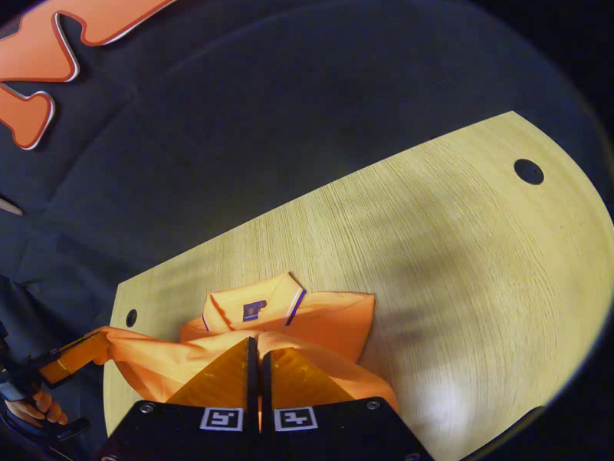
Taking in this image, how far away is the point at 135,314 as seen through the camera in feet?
1.41

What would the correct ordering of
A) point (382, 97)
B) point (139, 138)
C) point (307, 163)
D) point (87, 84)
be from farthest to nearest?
point (307, 163), point (382, 97), point (139, 138), point (87, 84)

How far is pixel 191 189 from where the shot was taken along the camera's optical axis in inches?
12.61

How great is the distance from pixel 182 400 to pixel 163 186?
0.32 m

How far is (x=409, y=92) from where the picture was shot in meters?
0.27

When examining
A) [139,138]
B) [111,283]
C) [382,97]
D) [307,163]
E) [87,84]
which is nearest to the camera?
[87,84]

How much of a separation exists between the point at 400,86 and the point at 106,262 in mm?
680

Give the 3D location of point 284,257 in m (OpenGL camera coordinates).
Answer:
(-0.032, -0.044, -0.356)

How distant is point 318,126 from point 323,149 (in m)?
0.04

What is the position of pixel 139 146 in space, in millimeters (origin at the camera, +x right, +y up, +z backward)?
(-192, 119, -227)

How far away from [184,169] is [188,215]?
0.11 m

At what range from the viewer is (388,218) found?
32.4cm

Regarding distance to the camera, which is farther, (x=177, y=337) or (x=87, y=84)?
(x=177, y=337)

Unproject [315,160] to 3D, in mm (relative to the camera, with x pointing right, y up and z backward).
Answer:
(15, 114, -344)

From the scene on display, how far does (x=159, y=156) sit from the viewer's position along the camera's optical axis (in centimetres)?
25.3

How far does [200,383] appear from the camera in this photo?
79 mm

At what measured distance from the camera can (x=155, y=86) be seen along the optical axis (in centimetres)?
17.2

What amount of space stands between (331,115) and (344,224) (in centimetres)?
16.7

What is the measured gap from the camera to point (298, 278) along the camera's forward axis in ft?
1.07

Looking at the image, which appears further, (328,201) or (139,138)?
(328,201)

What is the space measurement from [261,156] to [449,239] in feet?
0.88

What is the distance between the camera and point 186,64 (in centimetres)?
16.5

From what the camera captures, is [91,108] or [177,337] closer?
[91,108]
